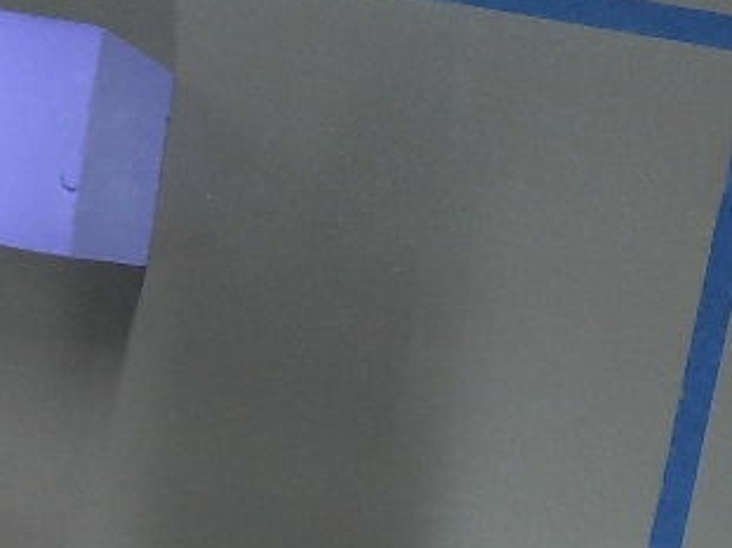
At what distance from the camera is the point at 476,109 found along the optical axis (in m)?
0.336

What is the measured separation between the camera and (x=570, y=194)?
0.332m

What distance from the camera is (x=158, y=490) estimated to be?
347 mm

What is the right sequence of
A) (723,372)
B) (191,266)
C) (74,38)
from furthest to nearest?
1. (191,266)
2. (723,372)
3. (74,38)

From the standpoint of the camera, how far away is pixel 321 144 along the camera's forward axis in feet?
1.123

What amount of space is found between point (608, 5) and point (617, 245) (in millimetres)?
72

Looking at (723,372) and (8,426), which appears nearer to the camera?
(723,372)

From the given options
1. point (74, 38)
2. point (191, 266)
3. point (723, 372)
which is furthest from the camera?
point (191, 266)

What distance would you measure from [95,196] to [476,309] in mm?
117

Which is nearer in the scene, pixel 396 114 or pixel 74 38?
pixel 74 38

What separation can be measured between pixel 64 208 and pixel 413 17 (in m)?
0.122

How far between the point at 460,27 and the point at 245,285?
10.4cm

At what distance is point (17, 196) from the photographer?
11.43 inches

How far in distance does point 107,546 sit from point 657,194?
20.6cm

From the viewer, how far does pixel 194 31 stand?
13.72 inches

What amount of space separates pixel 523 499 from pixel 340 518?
0.058 m

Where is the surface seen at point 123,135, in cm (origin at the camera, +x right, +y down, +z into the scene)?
(-6.8, -3.9, 31.5)

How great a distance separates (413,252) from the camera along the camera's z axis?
1.109 feet

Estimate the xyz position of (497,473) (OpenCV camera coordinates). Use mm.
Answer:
(41, 62, 333)

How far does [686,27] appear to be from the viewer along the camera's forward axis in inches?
12.92

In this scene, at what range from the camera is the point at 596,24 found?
13.07 inches

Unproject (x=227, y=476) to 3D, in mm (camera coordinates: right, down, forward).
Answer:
(-44, 64, 344)
